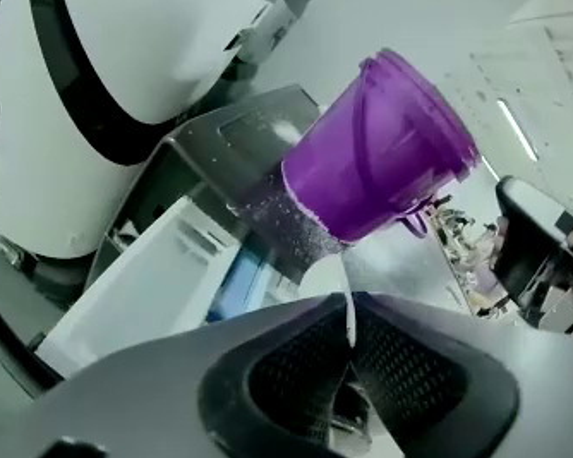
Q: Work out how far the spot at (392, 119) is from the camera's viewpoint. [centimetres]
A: 18.3 centimetres.
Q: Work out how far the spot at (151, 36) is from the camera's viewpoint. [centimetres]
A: 28.4 centimetres.
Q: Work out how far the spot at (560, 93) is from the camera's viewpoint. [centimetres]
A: 142.5 centimetres.
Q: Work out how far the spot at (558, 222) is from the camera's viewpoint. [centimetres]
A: 14.5 centimetres.
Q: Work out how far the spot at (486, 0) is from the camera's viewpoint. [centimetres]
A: 79.8 centimetres.
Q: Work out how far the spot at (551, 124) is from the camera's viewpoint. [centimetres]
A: 189.4 centimetres.
